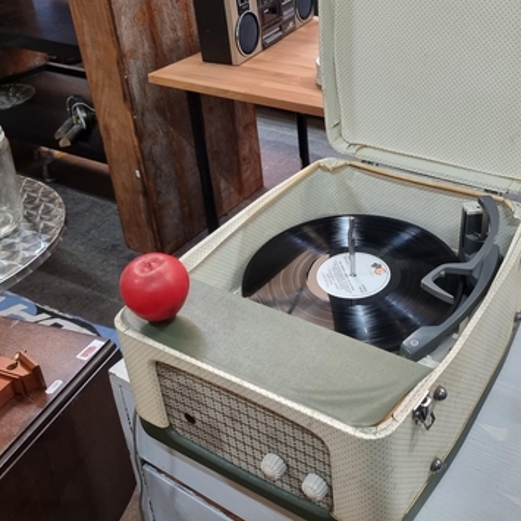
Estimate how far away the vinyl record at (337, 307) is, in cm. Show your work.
Edge pixels: (270, 238), (456, 308)
Real size ≈ 25.9 cm
Size in pixels = √((456 − 270)² + (308 − 238)²) = 199 px
Focal length ≈ 660 px
Distance = focal length × real size / size in pixels = 660 × 25.9 / 199 = 85.9 cm
